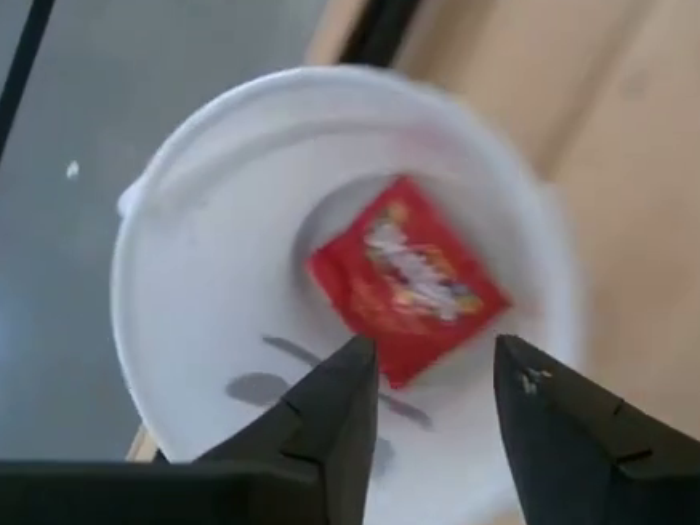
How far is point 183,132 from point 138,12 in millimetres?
1463

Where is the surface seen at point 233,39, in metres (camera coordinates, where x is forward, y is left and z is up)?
(1.305, 0.283, 0.548)

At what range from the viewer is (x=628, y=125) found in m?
0.22

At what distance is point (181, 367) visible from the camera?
197 millimetres

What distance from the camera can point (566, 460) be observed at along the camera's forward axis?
69 millimetres

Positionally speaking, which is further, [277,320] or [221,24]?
[221,24]

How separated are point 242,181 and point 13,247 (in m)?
1.71

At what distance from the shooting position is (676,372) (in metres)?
0.22

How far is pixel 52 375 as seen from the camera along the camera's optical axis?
1.60 metres

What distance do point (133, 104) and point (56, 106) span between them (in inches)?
10.43

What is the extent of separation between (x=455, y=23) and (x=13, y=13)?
174.1 centimetres

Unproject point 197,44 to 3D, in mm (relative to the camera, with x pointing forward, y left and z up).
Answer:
(1344, 378, 549)

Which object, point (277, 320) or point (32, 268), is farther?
point (32, 268)

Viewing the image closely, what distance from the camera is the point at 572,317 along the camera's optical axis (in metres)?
0.14

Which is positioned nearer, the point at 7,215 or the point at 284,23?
the point at 284,23

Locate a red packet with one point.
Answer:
(402, 296)

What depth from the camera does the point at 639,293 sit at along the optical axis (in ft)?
0.74

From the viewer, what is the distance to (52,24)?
4.961 ft
